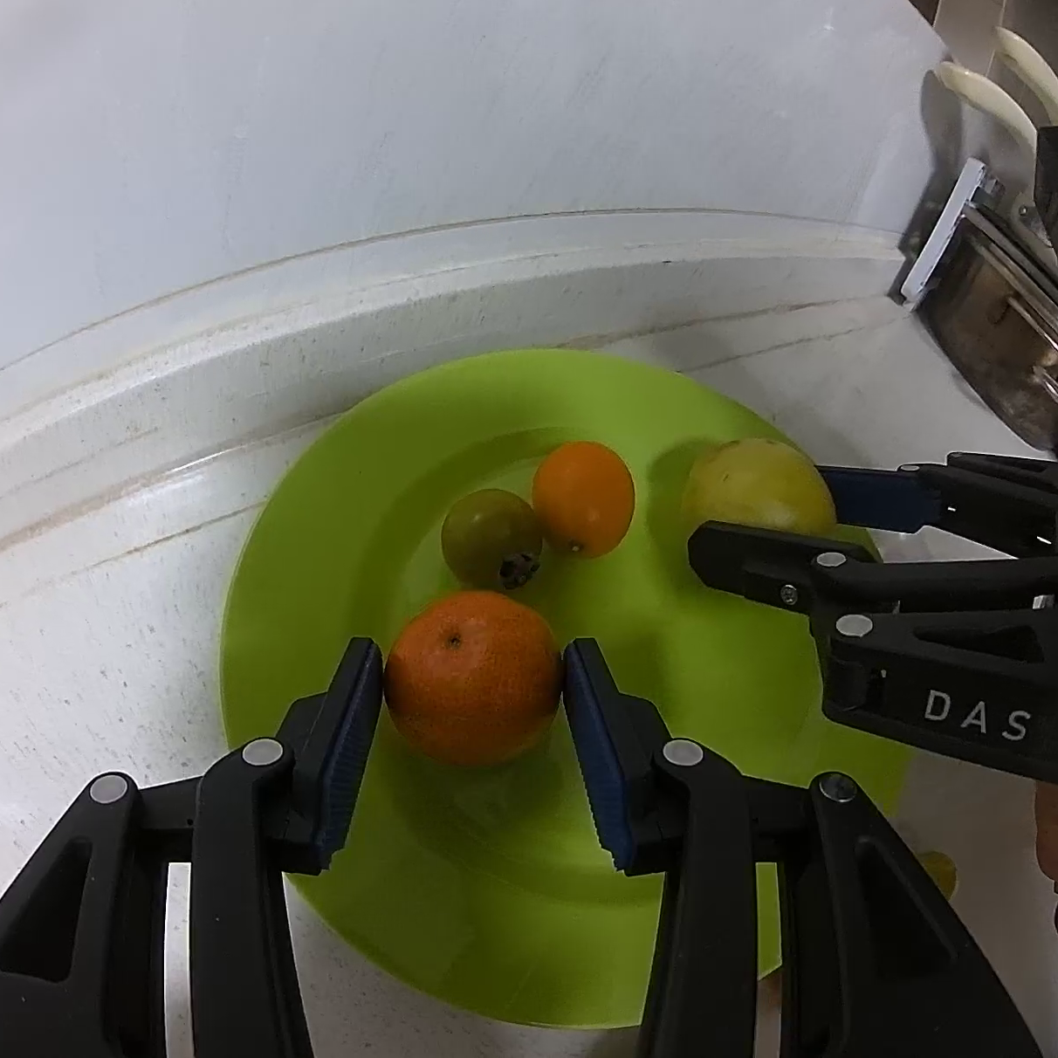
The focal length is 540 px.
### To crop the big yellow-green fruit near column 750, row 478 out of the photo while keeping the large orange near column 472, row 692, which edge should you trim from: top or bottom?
Top.

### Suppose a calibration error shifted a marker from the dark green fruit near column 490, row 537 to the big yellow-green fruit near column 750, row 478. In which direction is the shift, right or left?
Right.

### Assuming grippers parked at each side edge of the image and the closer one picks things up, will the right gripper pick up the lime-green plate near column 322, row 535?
No.

